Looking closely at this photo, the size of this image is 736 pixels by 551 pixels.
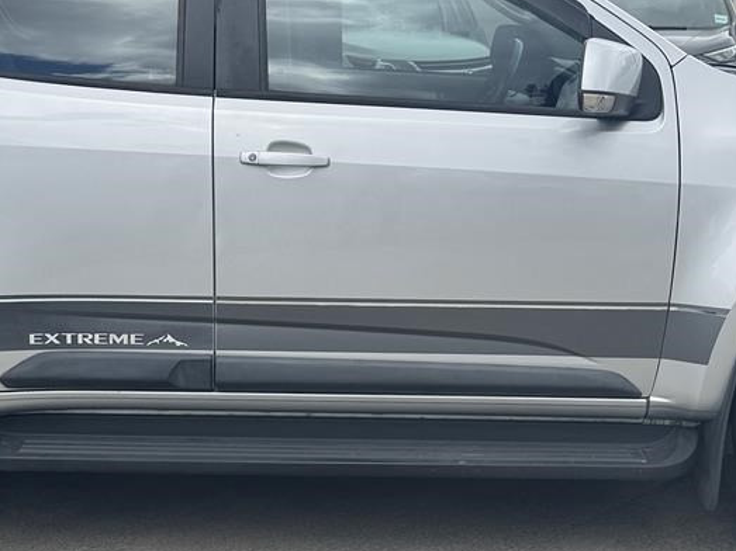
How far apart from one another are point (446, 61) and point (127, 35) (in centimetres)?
87

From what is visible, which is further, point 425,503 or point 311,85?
point 425,503

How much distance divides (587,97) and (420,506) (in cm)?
150

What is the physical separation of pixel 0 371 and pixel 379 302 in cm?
104

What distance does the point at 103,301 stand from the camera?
156 inches

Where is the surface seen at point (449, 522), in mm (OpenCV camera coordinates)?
(248, 757, 4575)

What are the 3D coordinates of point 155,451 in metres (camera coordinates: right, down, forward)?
(-0.58, 0.48, 4.01)

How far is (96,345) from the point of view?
3.97 m

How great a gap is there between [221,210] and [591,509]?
1.64 metres

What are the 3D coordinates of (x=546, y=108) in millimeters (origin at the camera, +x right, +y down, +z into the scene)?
(476, -447, 3975)

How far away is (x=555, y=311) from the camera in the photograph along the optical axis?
13.1ft

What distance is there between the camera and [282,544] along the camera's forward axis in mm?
4386

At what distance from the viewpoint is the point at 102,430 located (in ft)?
13.4

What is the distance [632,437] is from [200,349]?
3.94ft

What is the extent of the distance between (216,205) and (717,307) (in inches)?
53.1

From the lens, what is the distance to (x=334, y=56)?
399cm

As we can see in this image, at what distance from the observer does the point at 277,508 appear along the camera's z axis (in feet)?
15.4

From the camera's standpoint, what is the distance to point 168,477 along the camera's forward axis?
4.99 m

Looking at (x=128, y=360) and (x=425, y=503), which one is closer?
(x=128, y=360)

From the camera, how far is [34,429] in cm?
408

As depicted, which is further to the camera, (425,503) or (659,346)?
(425,503)
